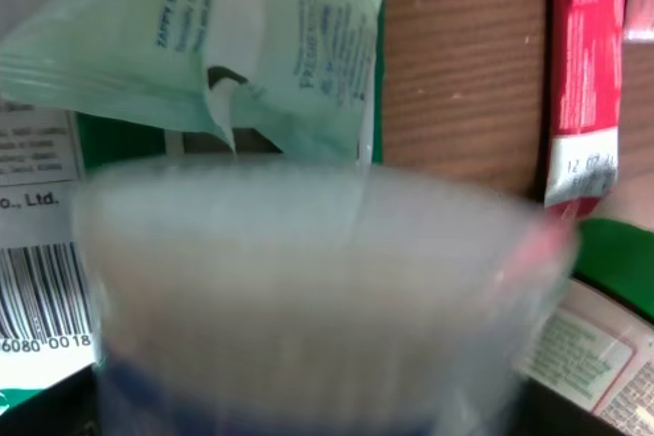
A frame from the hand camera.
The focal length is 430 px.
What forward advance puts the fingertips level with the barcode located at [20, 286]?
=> Something like 2.4cm.
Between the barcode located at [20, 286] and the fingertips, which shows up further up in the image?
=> The barcode located at [20, 286] is further up in the image.
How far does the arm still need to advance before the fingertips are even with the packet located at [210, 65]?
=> About 2.0cm, forward only.
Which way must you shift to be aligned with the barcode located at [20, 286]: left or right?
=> It's left for the barcode located at [20, 286].
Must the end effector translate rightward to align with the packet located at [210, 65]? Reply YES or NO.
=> NO
